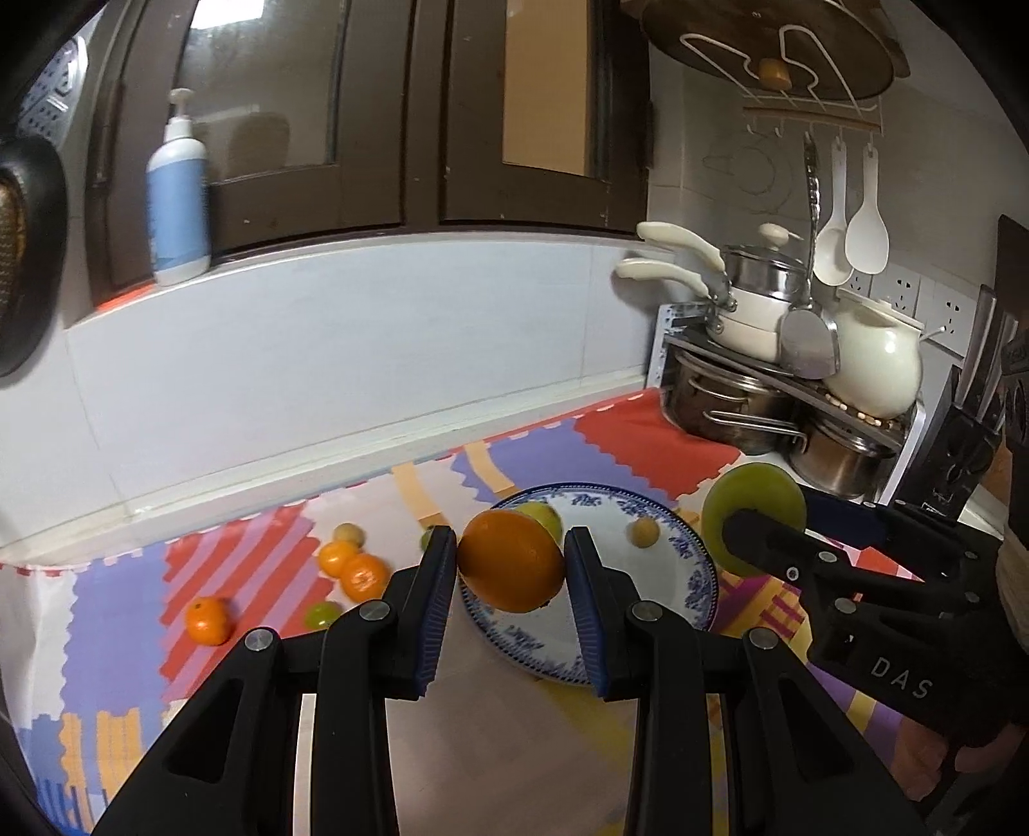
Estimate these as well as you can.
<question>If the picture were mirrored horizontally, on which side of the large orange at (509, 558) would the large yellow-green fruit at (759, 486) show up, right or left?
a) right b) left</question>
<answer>b</answer>
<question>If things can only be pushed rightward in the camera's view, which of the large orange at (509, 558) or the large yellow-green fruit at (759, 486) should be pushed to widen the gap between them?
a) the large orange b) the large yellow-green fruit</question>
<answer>b</answer>
